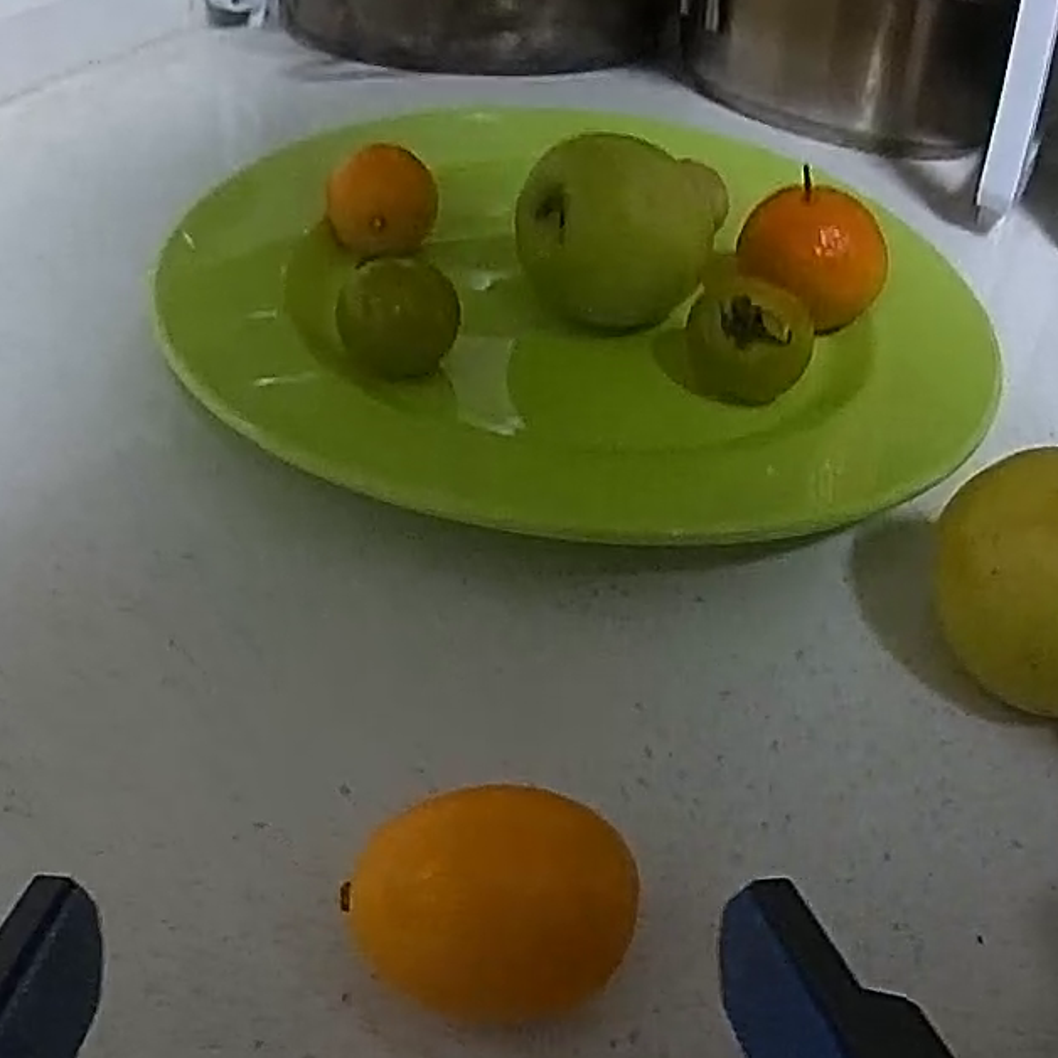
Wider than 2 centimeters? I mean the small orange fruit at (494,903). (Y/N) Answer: Y
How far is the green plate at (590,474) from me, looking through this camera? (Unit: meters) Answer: It's 0.199 meters away.
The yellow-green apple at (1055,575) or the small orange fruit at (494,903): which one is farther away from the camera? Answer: The yellow-green apple, by depth.
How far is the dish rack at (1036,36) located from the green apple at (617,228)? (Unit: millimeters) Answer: Somewhere around 189 millimeters.
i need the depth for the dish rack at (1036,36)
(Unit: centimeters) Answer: I'd estimate 25.4 centimeters.
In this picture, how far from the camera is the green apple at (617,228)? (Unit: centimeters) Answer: About 22.6 centimeters.
